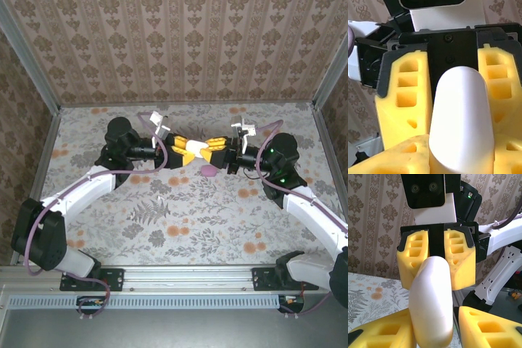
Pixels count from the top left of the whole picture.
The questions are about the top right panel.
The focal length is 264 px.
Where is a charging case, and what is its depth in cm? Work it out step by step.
Pixel: (462, 110)
Edges: (429, 138), (493, 138)
Size in the image = 493 - 429 = 64 px
Real size ≈ 2.0 cm
Distance from the camera = focal length · real size / size in the image = 264 · 2.0 / 64 = 8.2 cm
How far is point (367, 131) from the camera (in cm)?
81.3
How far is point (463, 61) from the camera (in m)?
0.182
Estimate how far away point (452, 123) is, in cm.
8.1
